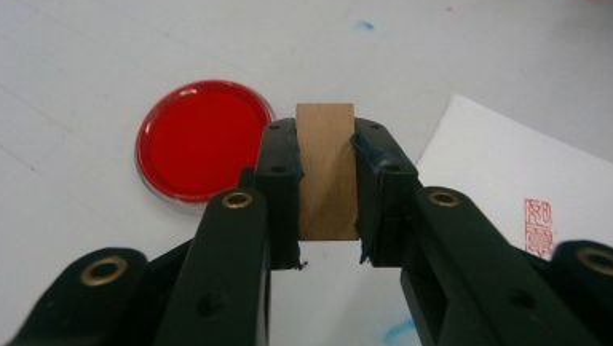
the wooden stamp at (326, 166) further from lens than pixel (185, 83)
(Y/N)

N.

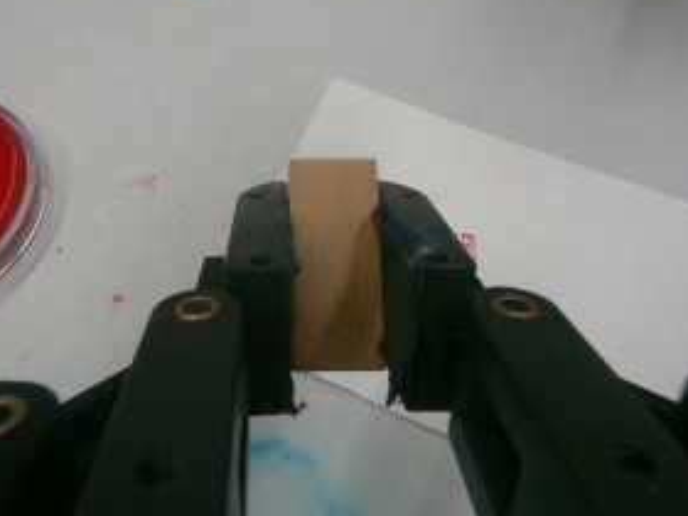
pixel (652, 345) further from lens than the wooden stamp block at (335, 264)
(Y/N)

Y.

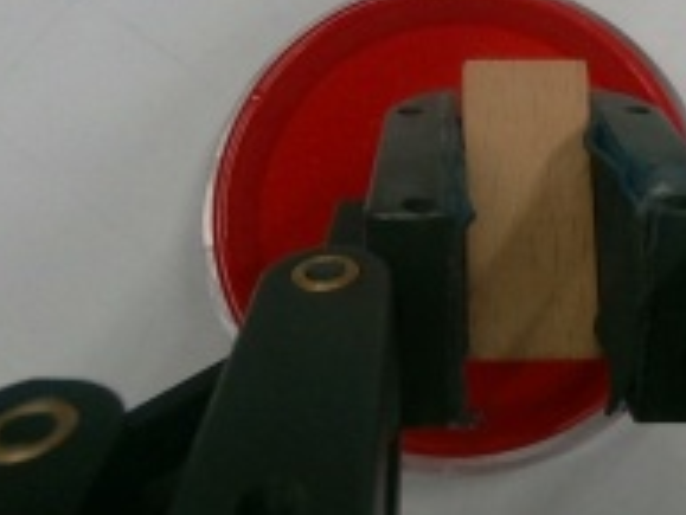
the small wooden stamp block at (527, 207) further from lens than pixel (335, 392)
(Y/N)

Y.

